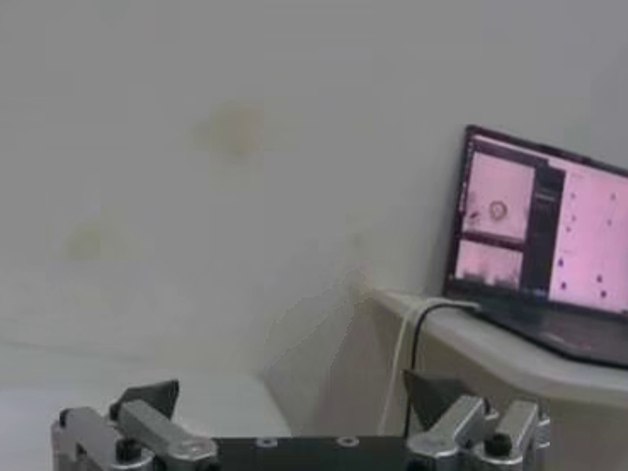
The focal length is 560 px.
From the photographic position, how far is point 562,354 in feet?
1.935

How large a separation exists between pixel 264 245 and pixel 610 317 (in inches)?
22.43

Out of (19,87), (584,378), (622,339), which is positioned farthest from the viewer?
(622,339)

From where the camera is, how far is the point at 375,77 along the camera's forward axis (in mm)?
810

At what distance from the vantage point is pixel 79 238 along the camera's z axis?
0.693m

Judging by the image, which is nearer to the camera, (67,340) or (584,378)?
(584,378)

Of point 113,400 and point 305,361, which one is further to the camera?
point 305,361

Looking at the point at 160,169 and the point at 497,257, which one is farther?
the point at 497,257

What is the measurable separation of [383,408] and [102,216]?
1.654ft

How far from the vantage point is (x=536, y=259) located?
878mm

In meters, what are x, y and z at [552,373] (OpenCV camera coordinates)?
(0.210, 0.123, 0.511)

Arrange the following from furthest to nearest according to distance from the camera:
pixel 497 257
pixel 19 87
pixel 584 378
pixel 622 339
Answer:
pixel 497 257 > pixel 622 339 > pixel 19 87 > pixel 584 378

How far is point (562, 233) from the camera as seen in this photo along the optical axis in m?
0.901

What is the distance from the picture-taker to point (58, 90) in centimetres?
67.1

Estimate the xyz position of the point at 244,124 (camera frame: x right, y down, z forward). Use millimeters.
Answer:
(-95, -147, 752)

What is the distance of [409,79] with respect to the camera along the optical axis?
2.717 ft

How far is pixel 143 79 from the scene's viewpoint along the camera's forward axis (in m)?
0.703

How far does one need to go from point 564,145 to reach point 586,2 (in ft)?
0.728

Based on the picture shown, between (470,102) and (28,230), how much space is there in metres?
0.648

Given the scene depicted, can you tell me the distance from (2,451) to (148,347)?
0.315 metres

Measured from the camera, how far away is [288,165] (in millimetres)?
778

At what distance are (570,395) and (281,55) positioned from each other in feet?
1.752

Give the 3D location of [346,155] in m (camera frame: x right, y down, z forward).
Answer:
(0.044, -0.112, 0.806)
